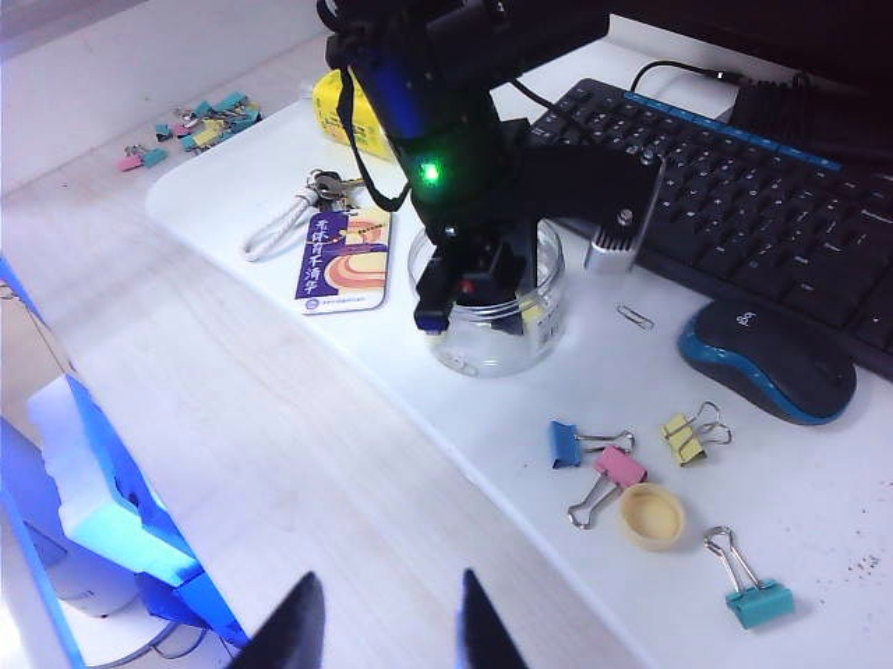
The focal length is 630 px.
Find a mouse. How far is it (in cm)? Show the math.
Pixel: (763, 354)
Endpoints: (747, 398), (794, 318)
Apparent size = sqrt((794 - 747)^2 + (398 - 318)^2) = 93 px
True size ≈ 5.4 cm
Depth = focal length * true size / apparent size = 630 * 5.4 / 93 = 36.6 cm
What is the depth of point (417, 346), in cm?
44.0
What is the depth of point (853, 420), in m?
0.359
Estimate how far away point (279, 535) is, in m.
0.424
